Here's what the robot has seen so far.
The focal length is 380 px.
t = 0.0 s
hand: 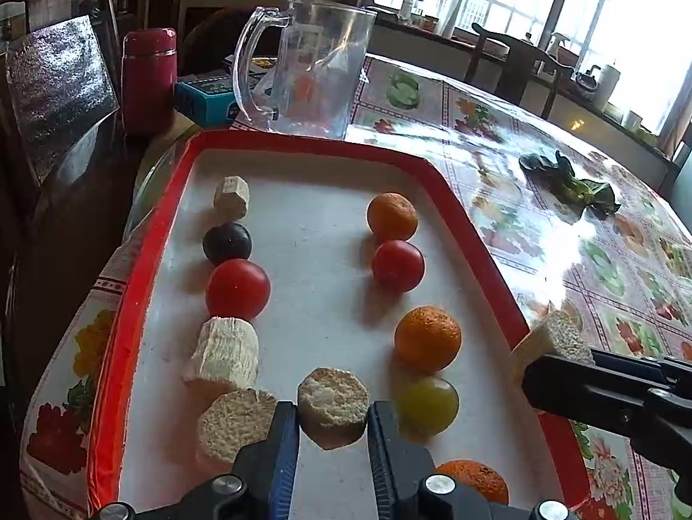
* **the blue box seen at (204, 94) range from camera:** 33 centimetres
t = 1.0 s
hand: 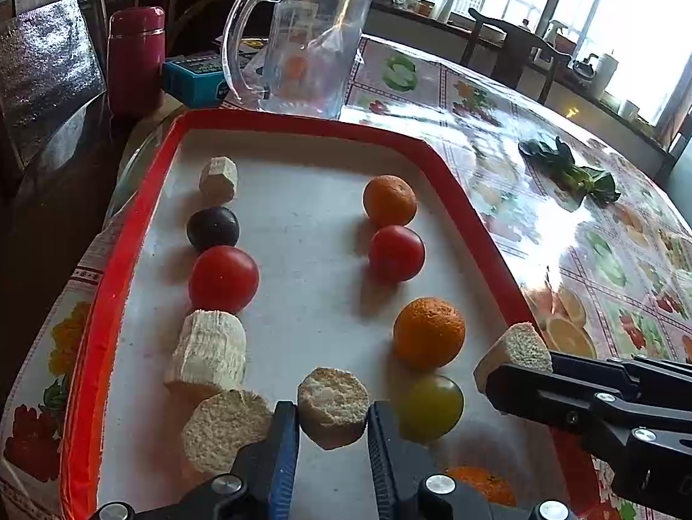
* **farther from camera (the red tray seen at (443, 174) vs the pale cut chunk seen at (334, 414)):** the red tray
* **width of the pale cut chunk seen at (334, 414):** 2 centimetres
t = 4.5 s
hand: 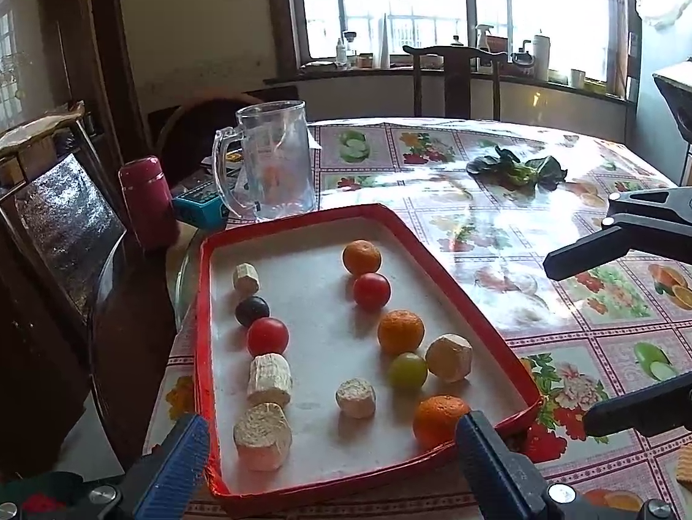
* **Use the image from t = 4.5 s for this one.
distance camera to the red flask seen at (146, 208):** 48 centimetres
